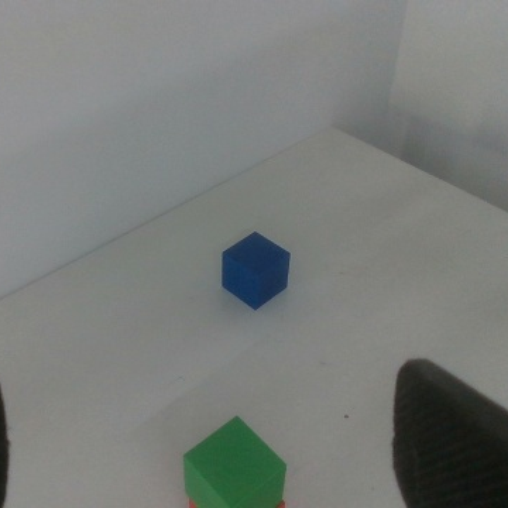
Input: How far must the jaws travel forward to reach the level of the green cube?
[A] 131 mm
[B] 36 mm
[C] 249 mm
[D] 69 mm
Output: C
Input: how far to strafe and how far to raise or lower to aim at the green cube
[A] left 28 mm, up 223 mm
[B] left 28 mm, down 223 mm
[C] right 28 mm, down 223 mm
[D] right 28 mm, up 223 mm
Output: C
